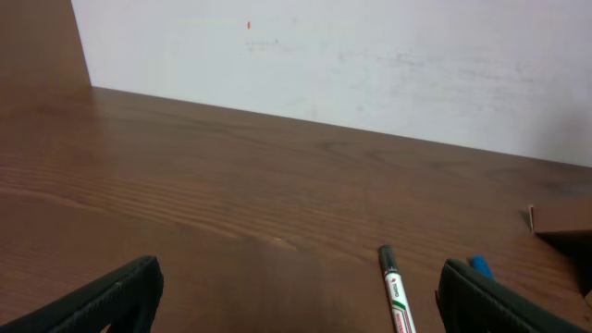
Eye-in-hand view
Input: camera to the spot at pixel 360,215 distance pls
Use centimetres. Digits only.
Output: 38.6
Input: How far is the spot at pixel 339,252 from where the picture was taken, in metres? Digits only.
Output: 0.329
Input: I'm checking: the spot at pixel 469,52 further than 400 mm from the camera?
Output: yep
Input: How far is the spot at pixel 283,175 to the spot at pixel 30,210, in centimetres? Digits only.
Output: 30.6
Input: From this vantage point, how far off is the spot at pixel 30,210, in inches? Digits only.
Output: 13.3
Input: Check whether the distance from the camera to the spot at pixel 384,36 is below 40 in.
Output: yep
